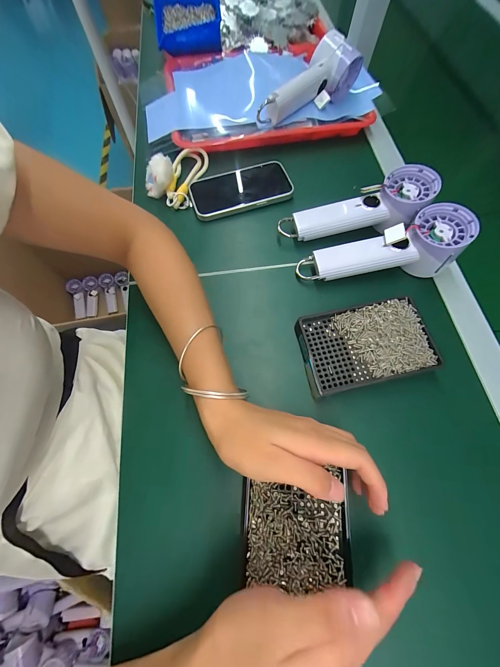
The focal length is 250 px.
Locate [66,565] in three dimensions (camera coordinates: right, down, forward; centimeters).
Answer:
(-23.5, 29.8, 32.7)

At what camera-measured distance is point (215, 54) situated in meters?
0.412

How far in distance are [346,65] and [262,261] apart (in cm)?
32.0

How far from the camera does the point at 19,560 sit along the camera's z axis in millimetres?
294

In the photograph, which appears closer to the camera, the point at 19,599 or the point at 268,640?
the point at 268,640

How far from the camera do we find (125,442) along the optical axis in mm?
281

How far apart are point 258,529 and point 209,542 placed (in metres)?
0.077

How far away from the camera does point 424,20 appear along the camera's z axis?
523mm

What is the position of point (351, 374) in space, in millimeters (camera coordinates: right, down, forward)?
(109, 45, 275)

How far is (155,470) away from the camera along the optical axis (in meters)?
0.282

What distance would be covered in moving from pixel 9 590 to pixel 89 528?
659 mm

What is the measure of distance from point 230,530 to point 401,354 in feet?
0.857

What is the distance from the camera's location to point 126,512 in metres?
0.260

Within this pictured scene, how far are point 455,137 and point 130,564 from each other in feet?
3.756

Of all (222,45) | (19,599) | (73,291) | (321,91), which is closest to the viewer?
(321,91)

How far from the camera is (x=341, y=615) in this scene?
144 mm

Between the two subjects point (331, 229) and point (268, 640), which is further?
point (331, 229)

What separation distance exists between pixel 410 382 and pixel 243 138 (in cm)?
39.7

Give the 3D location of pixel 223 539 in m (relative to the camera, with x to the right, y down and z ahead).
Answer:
(-0.027, 0.212, 0.262)

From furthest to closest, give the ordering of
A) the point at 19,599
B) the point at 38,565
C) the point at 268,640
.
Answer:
the point at 19,599
the point at 38,565
the point at 268,640

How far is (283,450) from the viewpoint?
182 mm

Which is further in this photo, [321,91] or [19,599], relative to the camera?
[19,599]

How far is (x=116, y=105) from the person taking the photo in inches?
31.14
